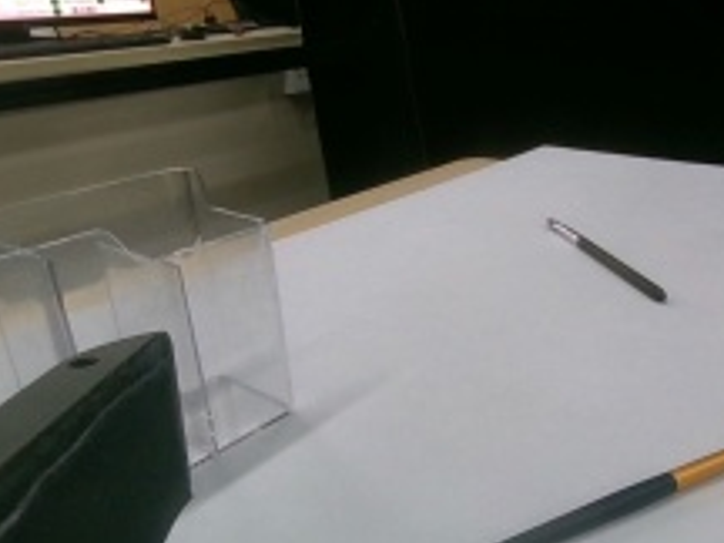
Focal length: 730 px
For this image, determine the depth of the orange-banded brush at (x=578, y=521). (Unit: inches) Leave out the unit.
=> 9.0
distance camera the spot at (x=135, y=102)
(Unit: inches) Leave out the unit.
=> 67.8
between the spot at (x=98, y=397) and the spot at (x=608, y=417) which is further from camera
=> spot at (x=608, y=417)
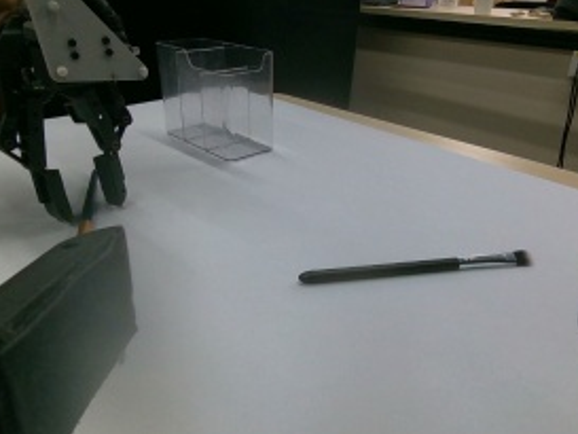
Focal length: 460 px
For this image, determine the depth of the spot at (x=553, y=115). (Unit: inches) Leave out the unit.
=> 54.7
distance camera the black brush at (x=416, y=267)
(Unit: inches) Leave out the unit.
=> 11.2
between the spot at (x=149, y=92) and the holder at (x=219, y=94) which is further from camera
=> spot at (x=149, y=92)
